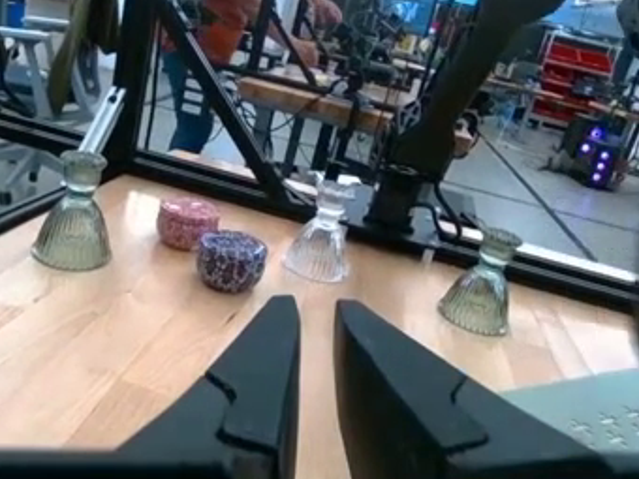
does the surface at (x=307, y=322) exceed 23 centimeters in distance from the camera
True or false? true
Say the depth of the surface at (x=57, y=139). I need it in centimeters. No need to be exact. 78 centimeters
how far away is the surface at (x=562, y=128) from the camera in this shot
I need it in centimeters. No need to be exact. 489 centimeters
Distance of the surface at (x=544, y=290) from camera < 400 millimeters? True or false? false
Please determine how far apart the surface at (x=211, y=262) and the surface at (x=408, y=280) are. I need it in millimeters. 243 millimeters
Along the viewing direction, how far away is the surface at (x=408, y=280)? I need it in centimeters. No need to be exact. 68 centimeters
